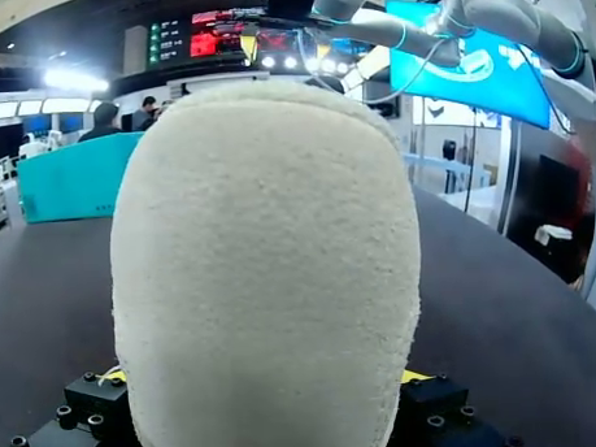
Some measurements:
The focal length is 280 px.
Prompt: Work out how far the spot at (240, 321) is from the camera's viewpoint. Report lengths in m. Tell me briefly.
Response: 0.04 m, roughly.

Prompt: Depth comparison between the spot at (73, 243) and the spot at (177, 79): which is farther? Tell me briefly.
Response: Probably the spot at (177, 79).

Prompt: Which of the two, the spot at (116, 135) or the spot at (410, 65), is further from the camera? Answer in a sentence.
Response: The spot at (410, 65) lies farther out.

